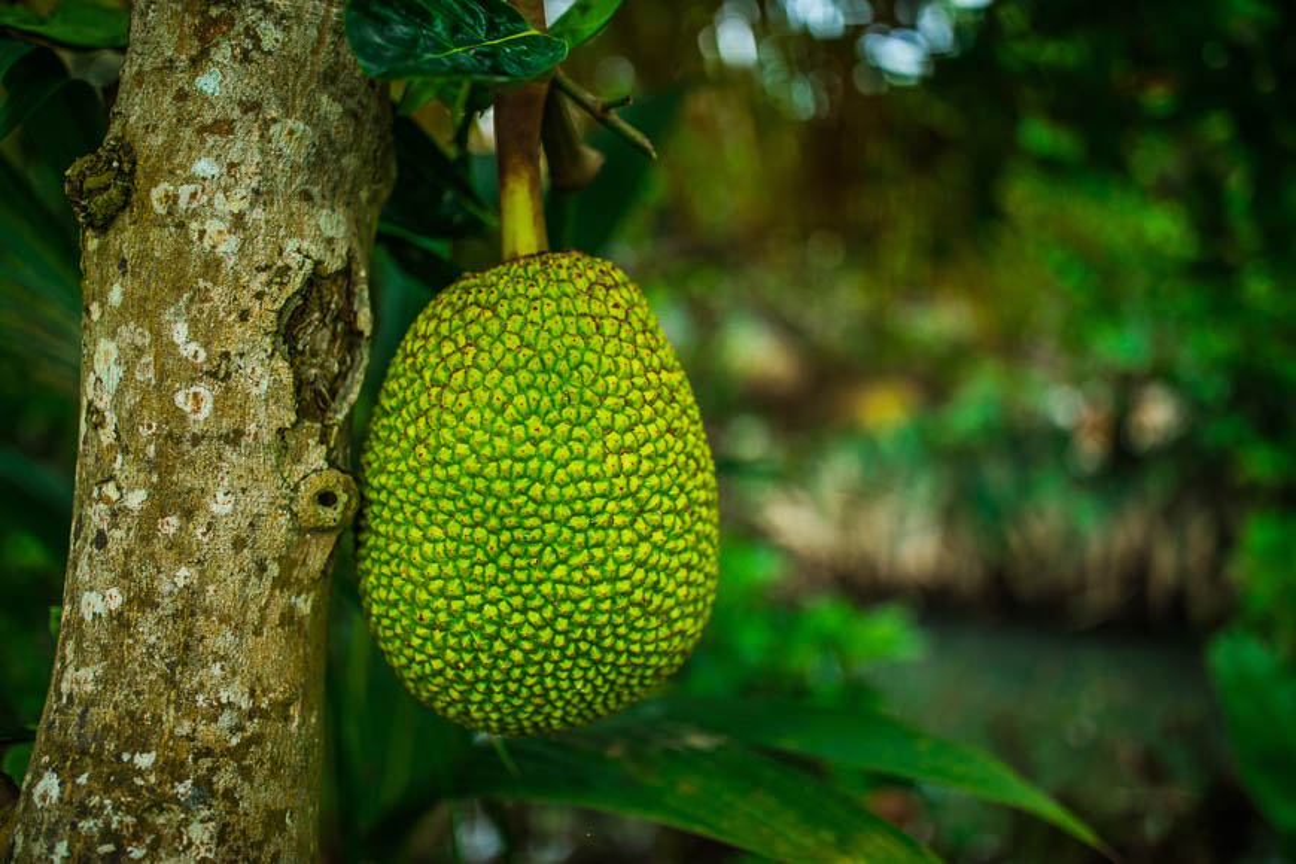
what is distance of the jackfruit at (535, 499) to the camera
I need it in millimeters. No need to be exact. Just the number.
764
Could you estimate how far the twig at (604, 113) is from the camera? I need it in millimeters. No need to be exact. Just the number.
795
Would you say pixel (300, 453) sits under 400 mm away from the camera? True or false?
False
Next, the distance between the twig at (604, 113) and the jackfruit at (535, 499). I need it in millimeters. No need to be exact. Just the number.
267
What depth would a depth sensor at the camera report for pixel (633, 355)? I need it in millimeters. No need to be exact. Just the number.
804
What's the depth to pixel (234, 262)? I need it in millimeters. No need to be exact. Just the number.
713
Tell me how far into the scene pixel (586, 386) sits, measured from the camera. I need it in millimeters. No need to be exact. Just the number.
779
